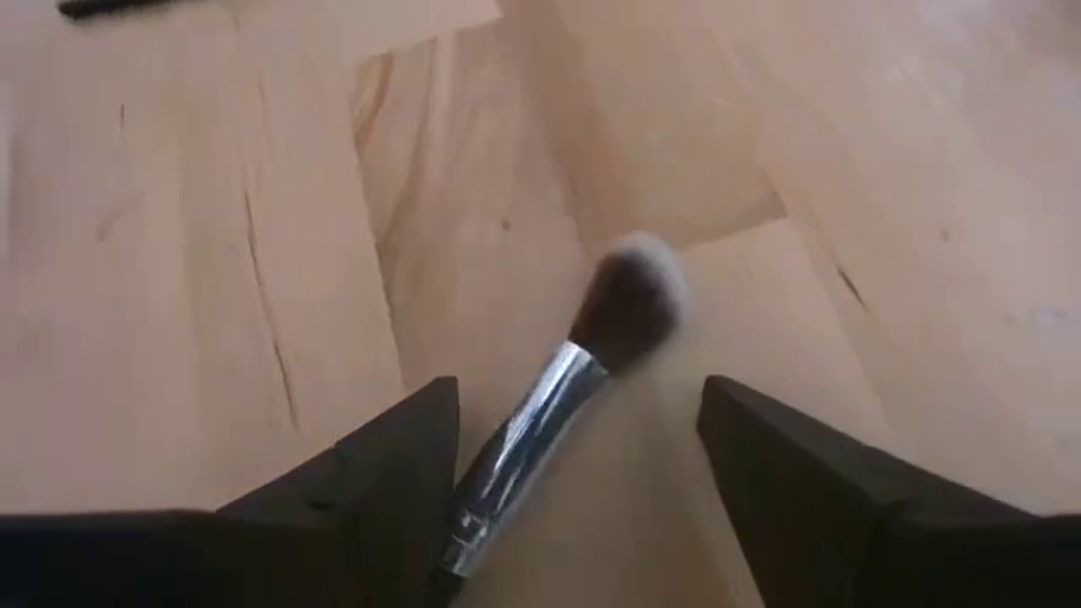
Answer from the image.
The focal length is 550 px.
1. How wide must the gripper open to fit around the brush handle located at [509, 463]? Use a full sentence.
A grasp on the brush handle located at [509, 463] requires a jaw opening of about 1.1 cm.
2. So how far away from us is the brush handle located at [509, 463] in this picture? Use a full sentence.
The range from the camera to the brush handle located at [509, 463] is 9.9 cm.
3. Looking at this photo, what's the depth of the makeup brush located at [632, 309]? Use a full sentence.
The camera sees the makeup brush located at [632, 309] at a depth of 11.0 cm.
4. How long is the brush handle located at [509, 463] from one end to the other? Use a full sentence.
Judging from the image, the brush handle located at [509, 463] is about 4.6 cm long.
